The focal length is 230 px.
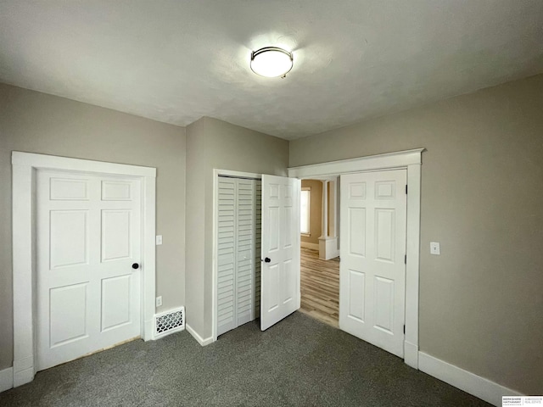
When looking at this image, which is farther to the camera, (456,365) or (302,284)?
(302,284)

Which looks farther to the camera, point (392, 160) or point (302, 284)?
point (302, 284)

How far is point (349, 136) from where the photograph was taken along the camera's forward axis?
2736mm

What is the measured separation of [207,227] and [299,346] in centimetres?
164

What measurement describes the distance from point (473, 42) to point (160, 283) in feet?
11.0

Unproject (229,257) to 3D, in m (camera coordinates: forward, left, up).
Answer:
(2.76, 0.50, -0.65)

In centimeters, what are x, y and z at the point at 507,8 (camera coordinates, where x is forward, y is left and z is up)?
(109, -112, 93)

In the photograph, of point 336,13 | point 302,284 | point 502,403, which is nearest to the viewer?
point 336,13

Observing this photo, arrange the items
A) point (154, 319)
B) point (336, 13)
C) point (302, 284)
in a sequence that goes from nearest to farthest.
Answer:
point (336, 13) < point (154, 319) < point (302, 284)

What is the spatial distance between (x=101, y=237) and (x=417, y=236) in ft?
10.5

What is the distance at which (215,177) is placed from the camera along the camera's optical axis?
8.34 feet

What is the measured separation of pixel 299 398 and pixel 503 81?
2.94m

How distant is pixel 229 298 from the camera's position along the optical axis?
109 inches

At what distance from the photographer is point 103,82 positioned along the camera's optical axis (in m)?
1.82

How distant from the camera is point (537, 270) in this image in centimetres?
167

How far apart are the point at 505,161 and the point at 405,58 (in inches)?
46.2

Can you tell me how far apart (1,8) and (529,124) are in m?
3.28

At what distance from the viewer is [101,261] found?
2.40 m

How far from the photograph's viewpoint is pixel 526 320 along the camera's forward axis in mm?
1707

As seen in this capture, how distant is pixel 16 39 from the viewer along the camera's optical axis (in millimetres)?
1323

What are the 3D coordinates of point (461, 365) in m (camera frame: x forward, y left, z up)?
(1.97, -1.63, -1.39)

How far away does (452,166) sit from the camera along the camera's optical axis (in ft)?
6.63
